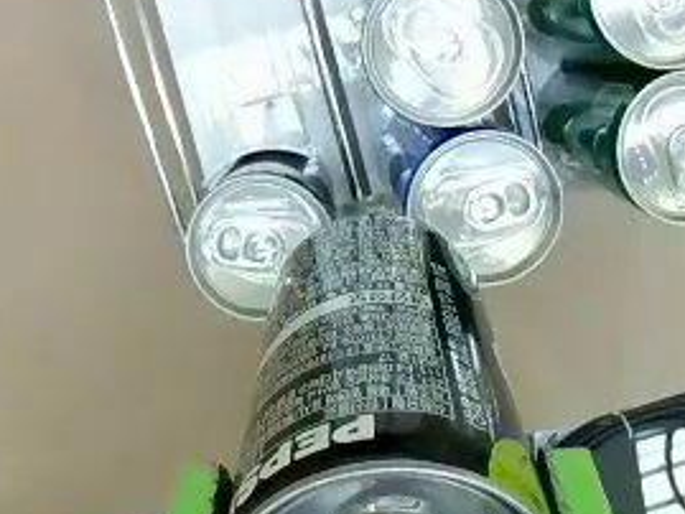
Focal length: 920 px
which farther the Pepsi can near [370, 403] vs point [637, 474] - point [637, 474]
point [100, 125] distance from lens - 43.1 cm
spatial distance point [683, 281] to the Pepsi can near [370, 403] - 36.4 cm
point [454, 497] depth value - 12.0 cm
